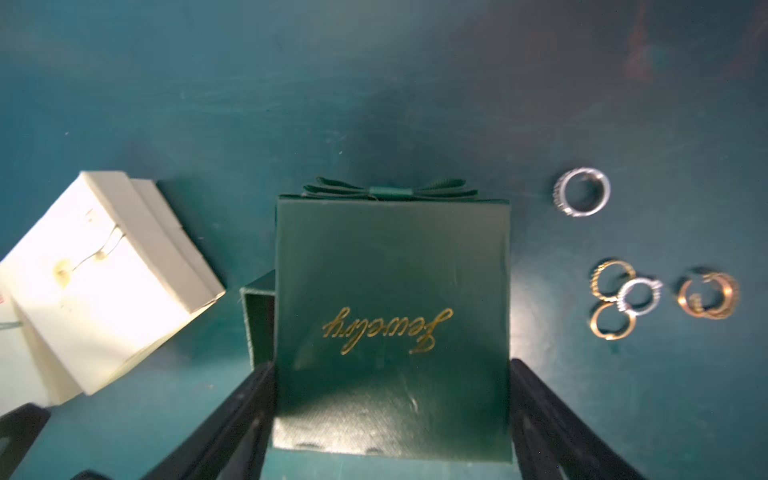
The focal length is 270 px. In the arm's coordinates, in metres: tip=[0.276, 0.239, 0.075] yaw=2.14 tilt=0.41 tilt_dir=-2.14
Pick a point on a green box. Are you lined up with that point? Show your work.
Green box: pixel (390, 385)
Spot straight below the gripper: (384, 386)
Gap right in the image ≈ 0.003 m
Gap up in the image ≈ 0.005 m
Image right, in the arm's axes = (cos(yaw), sin(yaw)) = (cos(2.14), sin(2.14)) = (-0.539, 0.842)
Image up, in the arm's axes = (-sin(yaw), cos(yaw)) = (-0.842, -0.539)
Move = gap right × image right + gap up × image up = 0.003 × (-0.539, 0.842) + 0.005 × (-0.842, -0.539) = (-0.006, 0.000) m
Target = tip + move = (0.276, 0.239) + (-0.006, 0.000) = (0.270, 0.239) m
Distance to move = √((-0.006)² + 0.000²) = 0.006 m
Lined up (within 0.02 m)? 0.006 < 0.02, so yes
